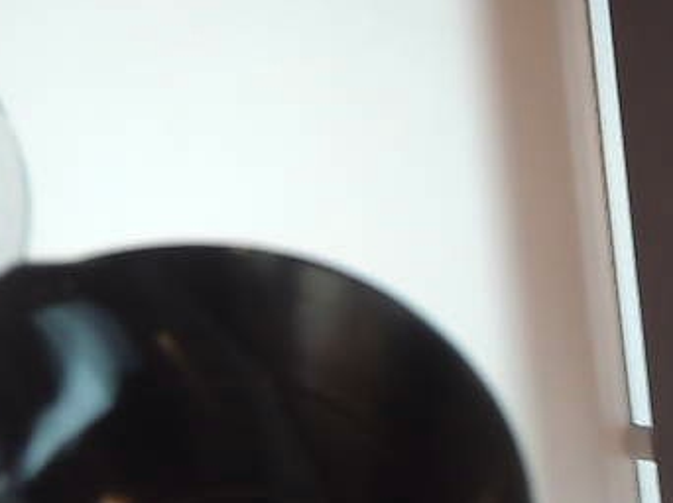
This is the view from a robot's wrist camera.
Prompt: What's the camera depth reading for point (467, 313)?
Response: roughly 19.9 inches

Prompt: Say how much deeper point (540, 26) sits than point (18, 120).
Response: roughly 8.9 inches

Prompt: Point (540, 26) from point (54, 191), distance?
Response: roughly 13.5 inches

Prompt: What is the depth value of point (54, 191)?
Response: roughly 13.9 inches

Prompt: What's the 3D distance point (18, 120) to point (467, 313)?
Response: roughly 10.5 inches

Prompt: Quick one: point (496, 152) nearer the lens than point (368, 238)?
Response: no

Prompt: please estimate depth for point (524, 57)
Response: roughly 22.0 inches

